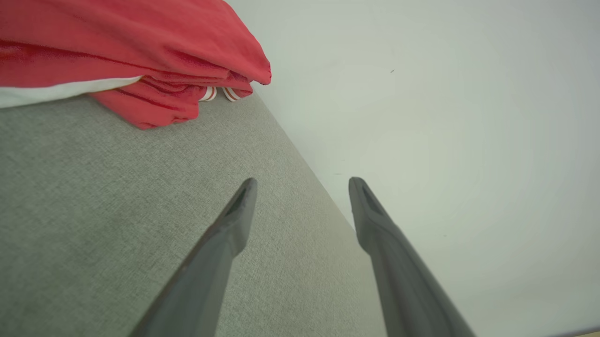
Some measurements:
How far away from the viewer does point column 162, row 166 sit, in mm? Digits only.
187
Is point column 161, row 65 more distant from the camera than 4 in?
Yes.
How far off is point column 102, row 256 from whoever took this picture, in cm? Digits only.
13.1
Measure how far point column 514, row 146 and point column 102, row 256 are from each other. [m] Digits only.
0.842
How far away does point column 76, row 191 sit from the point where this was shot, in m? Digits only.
0.132
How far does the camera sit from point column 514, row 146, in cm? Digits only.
59.0
